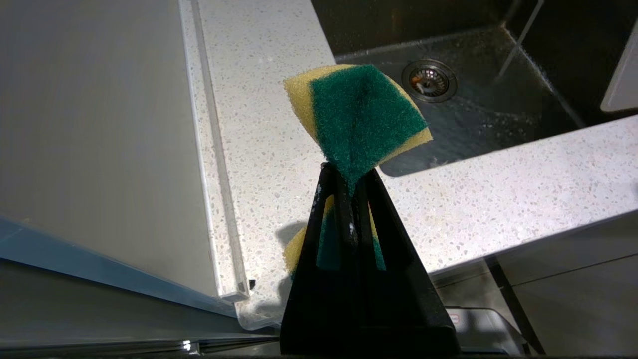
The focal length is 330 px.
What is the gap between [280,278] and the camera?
29.0cm

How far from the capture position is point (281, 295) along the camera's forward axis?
0.28 metres

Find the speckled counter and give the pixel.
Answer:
[498, 189]

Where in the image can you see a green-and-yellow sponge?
(356, 114)

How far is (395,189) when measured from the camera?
0.33 m

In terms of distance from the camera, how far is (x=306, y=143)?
1.159 feet
